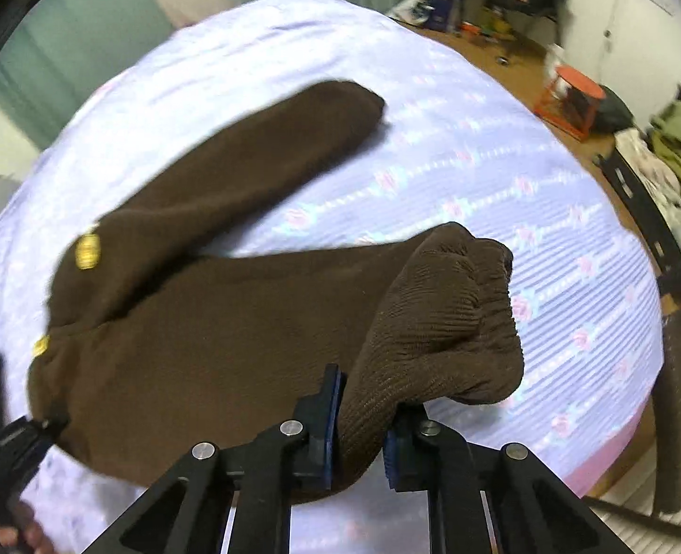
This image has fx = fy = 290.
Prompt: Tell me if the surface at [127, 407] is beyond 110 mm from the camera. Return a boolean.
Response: true

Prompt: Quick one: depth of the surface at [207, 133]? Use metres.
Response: Somewhere near 0.336 m.

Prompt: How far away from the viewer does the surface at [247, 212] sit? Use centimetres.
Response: The depth is 24.4 cm.

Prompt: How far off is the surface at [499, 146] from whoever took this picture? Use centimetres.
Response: Approximately 26.0 cm.

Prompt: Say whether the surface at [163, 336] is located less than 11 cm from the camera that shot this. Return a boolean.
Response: false

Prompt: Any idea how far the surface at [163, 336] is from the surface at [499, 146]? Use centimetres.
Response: I get 37.6 cm.

